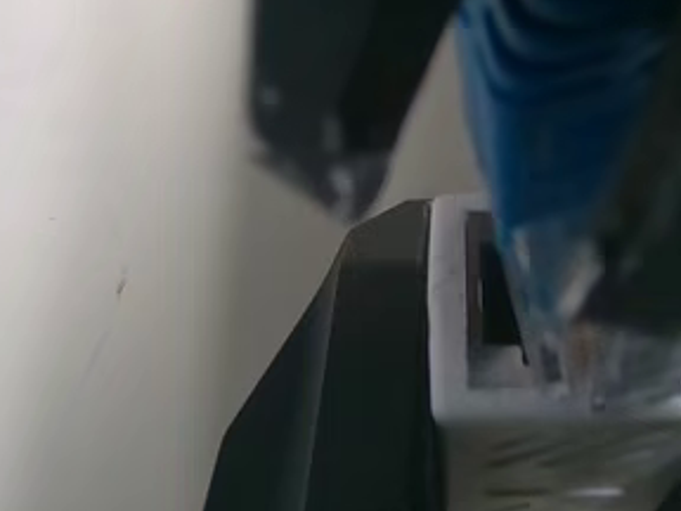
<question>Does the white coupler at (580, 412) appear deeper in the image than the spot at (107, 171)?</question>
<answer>nope</answer>
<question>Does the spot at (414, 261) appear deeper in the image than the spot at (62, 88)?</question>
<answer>nope</answer>
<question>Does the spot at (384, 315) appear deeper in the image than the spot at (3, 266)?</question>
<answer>nope</answer>
